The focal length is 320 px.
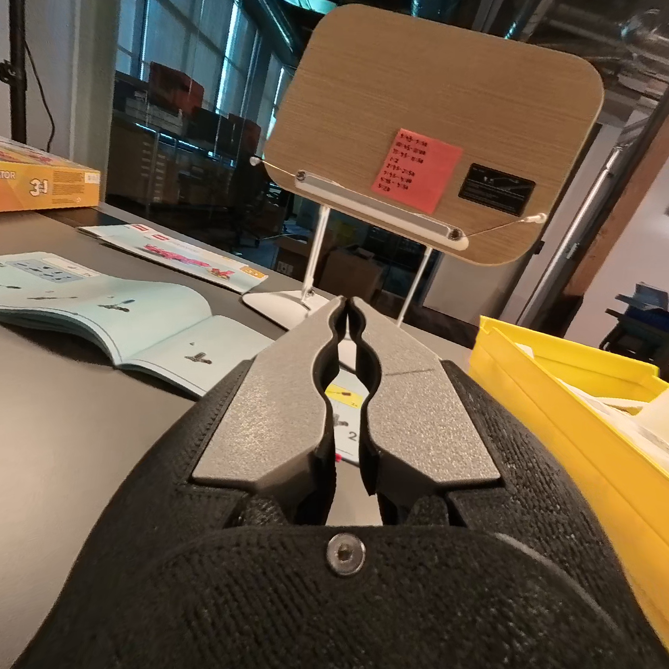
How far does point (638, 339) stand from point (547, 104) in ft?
9.349

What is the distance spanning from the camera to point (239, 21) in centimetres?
464.9

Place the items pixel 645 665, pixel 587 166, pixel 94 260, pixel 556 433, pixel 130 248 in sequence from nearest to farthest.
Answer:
pixel 645 665, pixel 556 433, pixel 94 260, pixel 130 248, pixel 587 166

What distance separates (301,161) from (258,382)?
38.3cm

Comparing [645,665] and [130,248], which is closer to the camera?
[645,665]

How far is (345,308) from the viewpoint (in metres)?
0.127

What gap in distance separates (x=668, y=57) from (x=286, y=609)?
3.687 meters

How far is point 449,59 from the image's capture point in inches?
13.93

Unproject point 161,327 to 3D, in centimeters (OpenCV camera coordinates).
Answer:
(-14.5, -0.7, 28.2)

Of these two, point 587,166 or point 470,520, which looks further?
point 587,166

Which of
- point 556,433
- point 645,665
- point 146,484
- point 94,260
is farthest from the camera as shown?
point 94,260

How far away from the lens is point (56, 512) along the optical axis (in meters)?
0.145

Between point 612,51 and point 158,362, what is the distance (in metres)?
4.041

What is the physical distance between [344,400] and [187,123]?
425.9cm

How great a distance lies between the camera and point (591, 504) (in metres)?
0.171

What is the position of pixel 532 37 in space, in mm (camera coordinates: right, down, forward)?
(1702, -2536, 2640)

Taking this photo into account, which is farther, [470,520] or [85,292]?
[85,292]

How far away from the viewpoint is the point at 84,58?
262.9 cm

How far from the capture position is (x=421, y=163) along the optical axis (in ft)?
1.185

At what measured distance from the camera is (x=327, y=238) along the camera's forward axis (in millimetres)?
3169

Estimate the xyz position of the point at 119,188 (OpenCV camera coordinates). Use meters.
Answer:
(-2.141, -1.465, 3.329)

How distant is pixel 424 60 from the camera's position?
0.361 m

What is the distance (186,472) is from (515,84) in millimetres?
460
